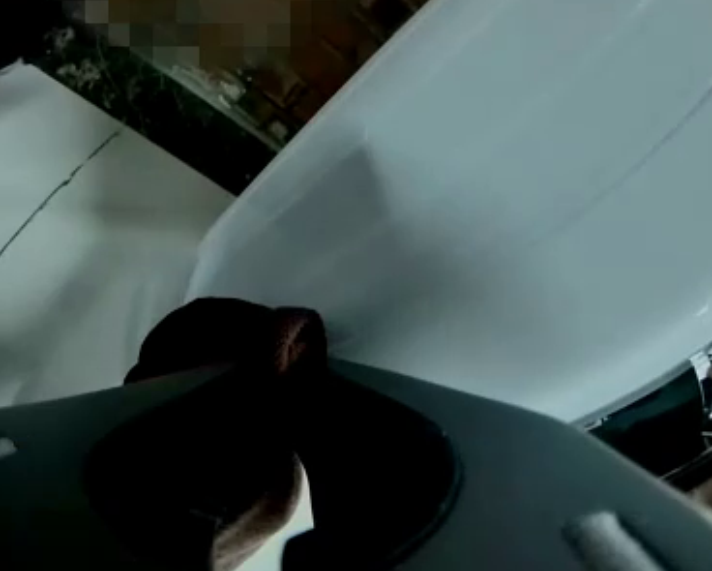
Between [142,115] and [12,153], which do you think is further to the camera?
[142,115]

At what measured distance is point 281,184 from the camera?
24.9 cm

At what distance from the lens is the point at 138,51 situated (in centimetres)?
23.9

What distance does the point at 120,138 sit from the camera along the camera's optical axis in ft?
0.992

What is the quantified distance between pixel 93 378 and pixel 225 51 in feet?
1.402

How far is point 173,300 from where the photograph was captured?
0.994 feet

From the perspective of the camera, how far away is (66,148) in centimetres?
22.7

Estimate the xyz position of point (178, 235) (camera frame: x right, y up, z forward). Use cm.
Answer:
(-23.5, 6.0, 34.0)

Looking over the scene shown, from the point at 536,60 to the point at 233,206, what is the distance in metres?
0.317

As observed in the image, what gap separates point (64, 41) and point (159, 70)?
0.548 ft

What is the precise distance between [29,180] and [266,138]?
334mm

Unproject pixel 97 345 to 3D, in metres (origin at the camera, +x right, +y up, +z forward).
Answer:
(-0.239, -0.073, 0.217)

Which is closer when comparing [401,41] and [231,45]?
[401,41]

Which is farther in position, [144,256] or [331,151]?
[144,256]

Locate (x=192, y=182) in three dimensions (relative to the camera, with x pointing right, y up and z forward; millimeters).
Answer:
(-257, 157, 394)

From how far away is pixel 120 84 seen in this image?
0.865ft

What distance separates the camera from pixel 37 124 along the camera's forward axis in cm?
19.4

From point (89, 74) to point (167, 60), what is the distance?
13.2 cm

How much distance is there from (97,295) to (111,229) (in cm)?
8.6

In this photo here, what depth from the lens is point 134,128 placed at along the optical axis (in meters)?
0.324

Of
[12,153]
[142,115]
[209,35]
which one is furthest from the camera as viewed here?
[142,115]

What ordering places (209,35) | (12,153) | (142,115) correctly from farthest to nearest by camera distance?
(142,115) → (209,35) → (12,153)

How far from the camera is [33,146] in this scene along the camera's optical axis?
0.619 ft
